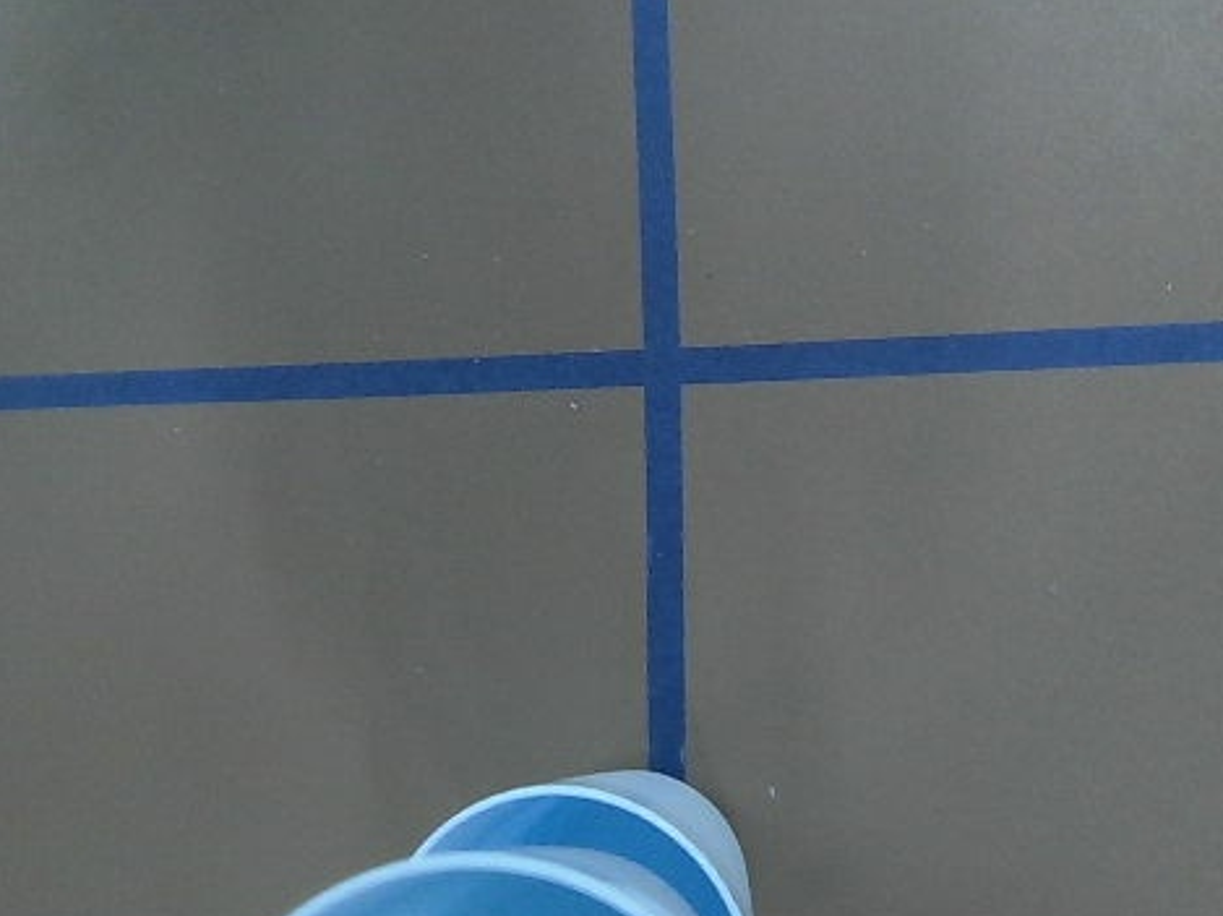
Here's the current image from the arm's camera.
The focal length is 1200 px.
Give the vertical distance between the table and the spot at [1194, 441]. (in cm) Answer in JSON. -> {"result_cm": 0.0}
